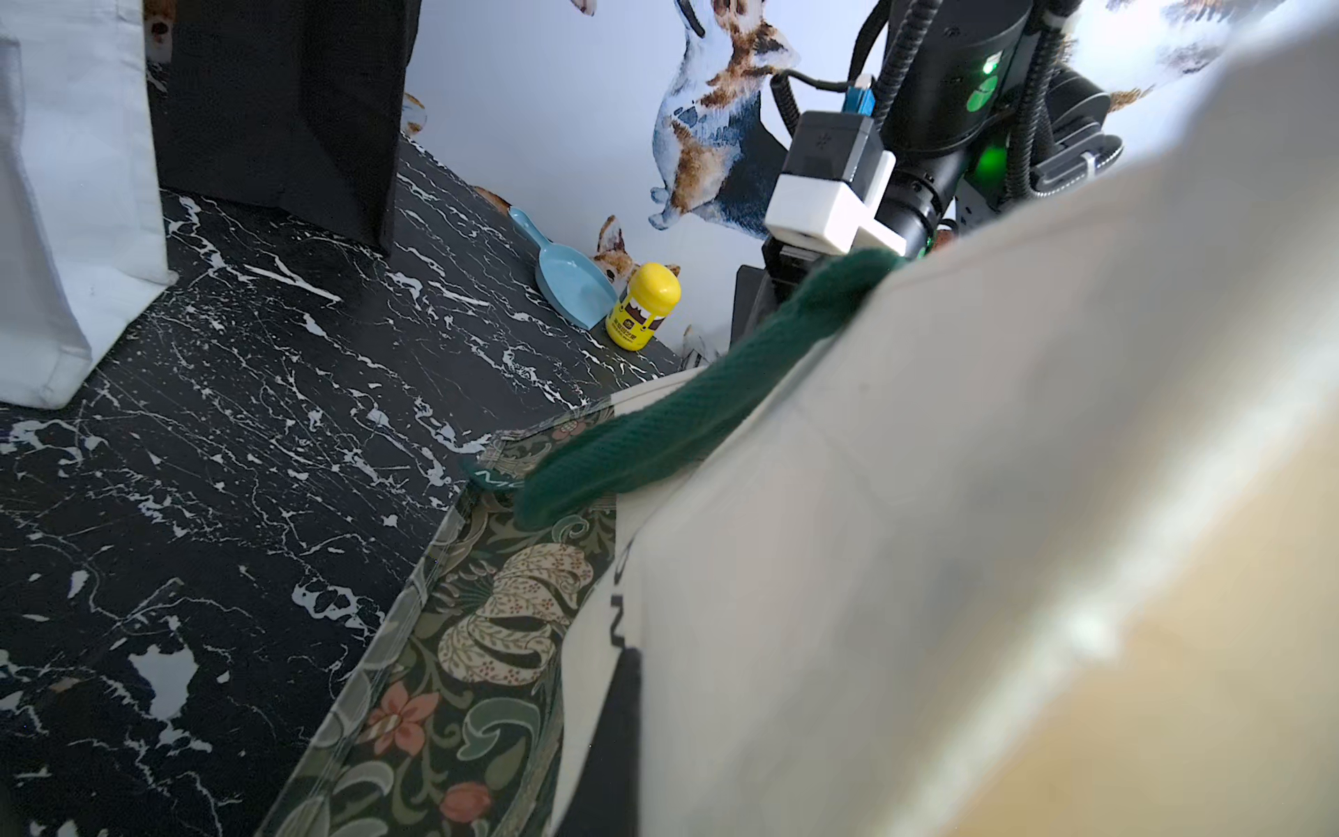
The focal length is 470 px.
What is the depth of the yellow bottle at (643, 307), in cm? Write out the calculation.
Real span ≈ 12.8 cm
Edges: (621, 347), (667, 267)
Span in pixels = sqrt((667 - 621)^2 + (347 - 267)^2) = 92 px
Distance = focal length * real span / span in pixels = 470 * 12.8 / 92 = 65.4 cm
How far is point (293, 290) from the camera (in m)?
0.456
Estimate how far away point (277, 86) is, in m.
0.449
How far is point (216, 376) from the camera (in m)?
0.373
